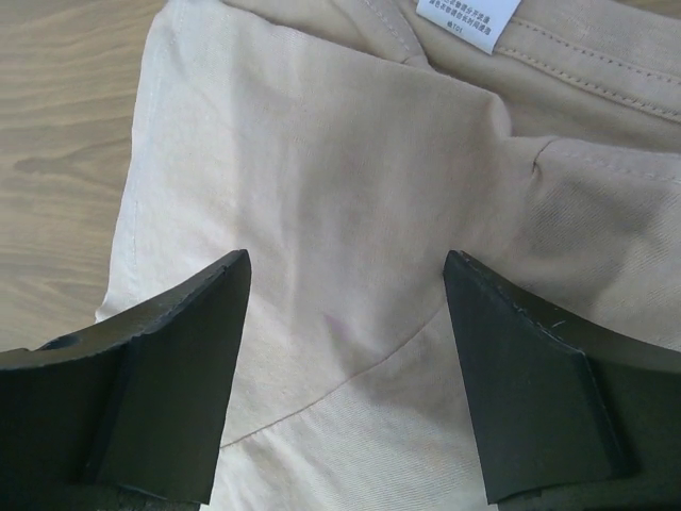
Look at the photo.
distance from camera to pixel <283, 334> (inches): 7.3
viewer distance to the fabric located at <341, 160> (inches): 6.6
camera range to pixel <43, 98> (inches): 10.0
